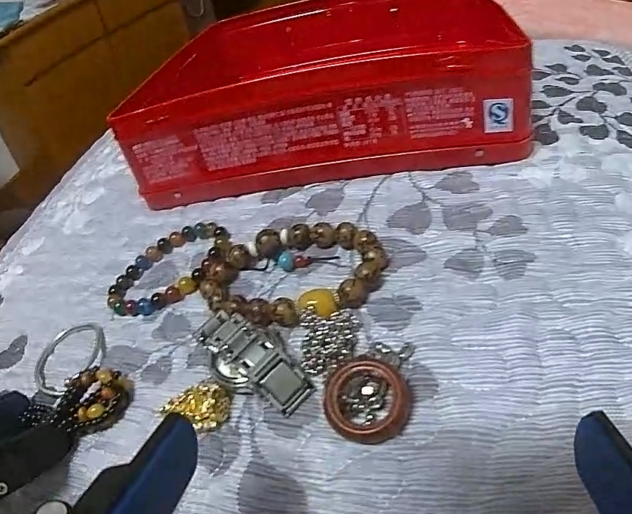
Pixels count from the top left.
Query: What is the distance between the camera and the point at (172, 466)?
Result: 9.6 centimetres
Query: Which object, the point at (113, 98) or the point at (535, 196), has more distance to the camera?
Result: the point at (113, 98)
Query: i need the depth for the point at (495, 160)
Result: 23.7 centimetres
